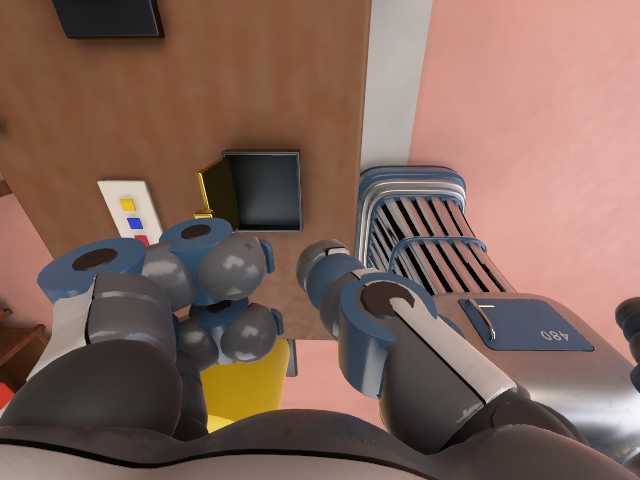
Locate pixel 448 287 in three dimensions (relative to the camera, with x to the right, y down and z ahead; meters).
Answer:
(0.335, 0.124, 0.685)

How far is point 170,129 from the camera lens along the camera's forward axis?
0.39 meters

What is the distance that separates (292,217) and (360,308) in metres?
0.39

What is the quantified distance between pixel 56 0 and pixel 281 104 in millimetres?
277

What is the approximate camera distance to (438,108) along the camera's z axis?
107.4 cm

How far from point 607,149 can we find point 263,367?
5.425ft

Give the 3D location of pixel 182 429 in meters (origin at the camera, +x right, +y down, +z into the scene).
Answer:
(-0.033, 0.046, 0.063)

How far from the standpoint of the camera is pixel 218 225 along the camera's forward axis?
0.09 meters

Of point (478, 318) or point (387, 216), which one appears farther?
point (387, 216)

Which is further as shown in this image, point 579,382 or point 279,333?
point 579,382

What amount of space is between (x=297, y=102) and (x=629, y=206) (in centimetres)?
174.5

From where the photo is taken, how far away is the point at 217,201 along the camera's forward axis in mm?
359

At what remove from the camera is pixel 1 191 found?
1.24 metres

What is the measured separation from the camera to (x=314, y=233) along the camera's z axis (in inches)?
18.58

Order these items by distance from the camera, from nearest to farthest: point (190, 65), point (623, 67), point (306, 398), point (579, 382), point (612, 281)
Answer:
1. point (190, 65)
2. point (579, 382)
3. point (623, 67)
4. point (612, 281)
5. point (306, 398)

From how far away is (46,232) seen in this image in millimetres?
490

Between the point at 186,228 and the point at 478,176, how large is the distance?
1.39m

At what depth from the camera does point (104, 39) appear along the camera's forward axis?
1.099 ft

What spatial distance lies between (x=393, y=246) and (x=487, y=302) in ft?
1.18

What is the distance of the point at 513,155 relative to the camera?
1.15 metres

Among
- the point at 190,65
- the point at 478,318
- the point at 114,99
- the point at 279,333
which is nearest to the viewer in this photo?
the point at 279,333

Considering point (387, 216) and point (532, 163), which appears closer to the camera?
point (387, 216)

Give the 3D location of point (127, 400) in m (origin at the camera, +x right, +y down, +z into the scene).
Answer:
(-0.030, 0.025, 0.041)
